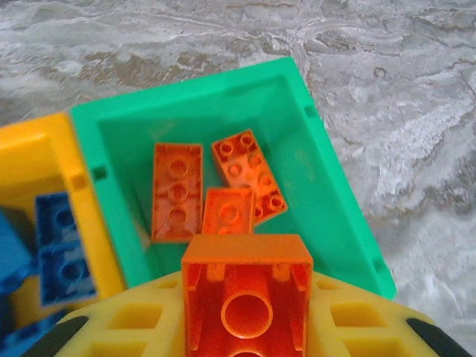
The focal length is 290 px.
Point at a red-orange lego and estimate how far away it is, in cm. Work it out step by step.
Location: (247, 282)
Edges: (184, 295), (309, 295)
Size in the image = 309 - 184 = 125 px
Physical size ~ 3.0 cm
Distance = focal length * physical size / size in the image = 290 * 3.0 / 125 = 7.0 cm
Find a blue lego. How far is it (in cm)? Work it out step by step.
Location: (65, 277)
Edges: (50, 195), (69, 301)
Size in the image = sqrt((69 - 50)**2 + (301 - 195)**2) = 108 px
Physical size ~ 6.3 cm
Distance = focal length * physical size / size in the image = 290 * 6.3 / 108 = 16.9 cm
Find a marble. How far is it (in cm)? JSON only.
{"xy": [387, 66], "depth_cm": 28.0}
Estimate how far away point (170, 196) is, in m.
0.187
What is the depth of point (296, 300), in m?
0.076
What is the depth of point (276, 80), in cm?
16.6
